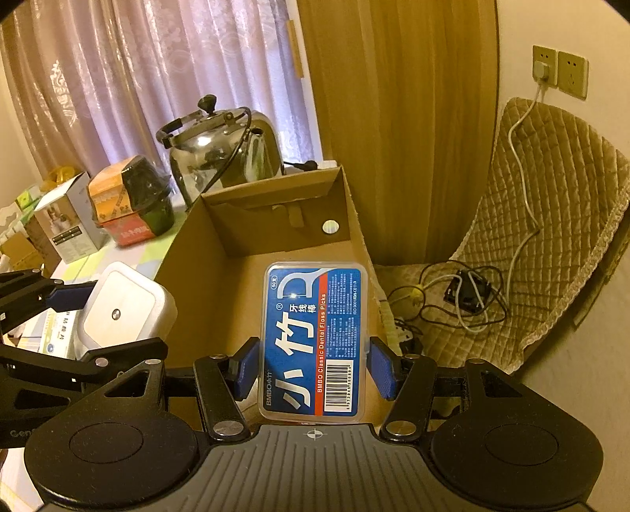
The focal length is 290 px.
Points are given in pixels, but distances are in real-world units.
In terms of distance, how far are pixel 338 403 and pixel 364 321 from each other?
3.9 cm

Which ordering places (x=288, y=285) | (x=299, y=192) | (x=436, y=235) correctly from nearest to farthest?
(x=288, y=285) → (x=299, y=192) → (x=436, y=235)

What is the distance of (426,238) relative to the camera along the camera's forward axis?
91.1 centimetres

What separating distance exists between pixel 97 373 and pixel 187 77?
157.1 centimetres

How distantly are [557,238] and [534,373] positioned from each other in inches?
17.03

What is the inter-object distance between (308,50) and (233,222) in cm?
43.6

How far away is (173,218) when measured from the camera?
23.86 inches

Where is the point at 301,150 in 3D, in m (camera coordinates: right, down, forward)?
(-0.066, -0.663, 1.499)

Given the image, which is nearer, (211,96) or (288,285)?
(288,285)

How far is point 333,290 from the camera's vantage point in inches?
5.28

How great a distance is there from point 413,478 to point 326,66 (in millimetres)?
706

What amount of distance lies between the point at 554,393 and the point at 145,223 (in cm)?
107.0

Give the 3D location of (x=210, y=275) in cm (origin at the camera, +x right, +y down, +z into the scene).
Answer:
(-14.7, 0.2, 40.4)

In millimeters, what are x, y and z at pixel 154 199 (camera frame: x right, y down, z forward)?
(-320, -149, 517)

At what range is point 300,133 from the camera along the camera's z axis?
1.428 m

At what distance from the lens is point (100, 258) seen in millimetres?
577

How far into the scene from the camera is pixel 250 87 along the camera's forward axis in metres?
1.236

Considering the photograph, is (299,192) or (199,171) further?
(199,171)

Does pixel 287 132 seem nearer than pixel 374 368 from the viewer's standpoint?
No

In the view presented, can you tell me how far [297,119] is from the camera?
1370 mm

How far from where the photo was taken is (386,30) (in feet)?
1.575

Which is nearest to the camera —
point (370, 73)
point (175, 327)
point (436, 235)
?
point (175, 327)

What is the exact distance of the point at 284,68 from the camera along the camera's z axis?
1.170m
